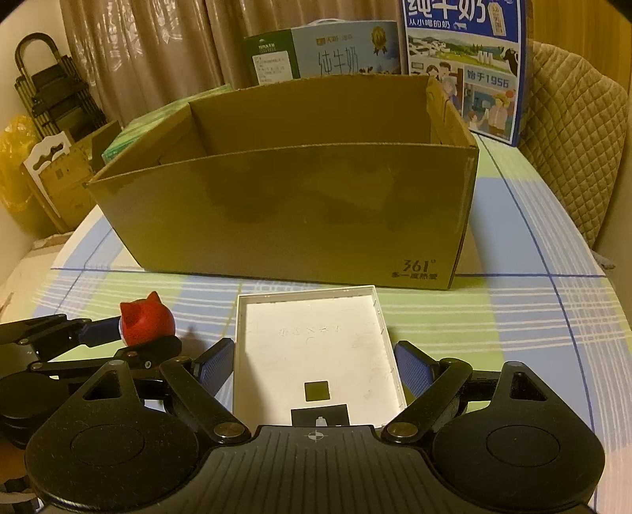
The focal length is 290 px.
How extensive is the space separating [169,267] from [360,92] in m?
0.295

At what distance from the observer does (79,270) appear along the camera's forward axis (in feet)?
1.119

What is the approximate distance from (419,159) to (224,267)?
193 mm

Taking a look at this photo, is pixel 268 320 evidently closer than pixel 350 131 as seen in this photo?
Yes

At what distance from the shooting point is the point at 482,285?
0.742 feet

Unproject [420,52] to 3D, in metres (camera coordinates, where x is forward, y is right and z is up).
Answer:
(0.390, 0.186, 0.392)

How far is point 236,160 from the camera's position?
172 mm

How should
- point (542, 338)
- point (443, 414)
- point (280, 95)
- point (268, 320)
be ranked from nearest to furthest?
point (443, 414) < point (268, 320) < point (542, 338) < point (280, 95)

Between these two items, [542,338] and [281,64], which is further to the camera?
[281,64]

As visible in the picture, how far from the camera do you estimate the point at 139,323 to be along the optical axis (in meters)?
0.175

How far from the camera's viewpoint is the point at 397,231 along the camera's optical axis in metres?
0.192

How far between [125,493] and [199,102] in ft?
1.429

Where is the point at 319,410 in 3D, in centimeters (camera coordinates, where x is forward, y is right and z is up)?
(12.2, 0.2, -6.1)

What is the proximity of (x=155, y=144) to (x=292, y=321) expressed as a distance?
29.8 centimetres

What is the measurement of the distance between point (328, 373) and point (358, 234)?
103 millimetres

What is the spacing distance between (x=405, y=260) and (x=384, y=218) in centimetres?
4.3

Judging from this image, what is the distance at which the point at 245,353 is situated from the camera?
139 mm

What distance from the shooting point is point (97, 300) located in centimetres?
29.0

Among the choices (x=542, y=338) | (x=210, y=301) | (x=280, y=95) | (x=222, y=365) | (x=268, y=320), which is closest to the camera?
(x=222, y=365)

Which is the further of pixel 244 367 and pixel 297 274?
pixel 297 274

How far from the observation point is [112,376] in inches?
2.82

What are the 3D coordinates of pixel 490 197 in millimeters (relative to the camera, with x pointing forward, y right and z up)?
(303, 211, 91)

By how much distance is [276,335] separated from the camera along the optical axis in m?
0.146
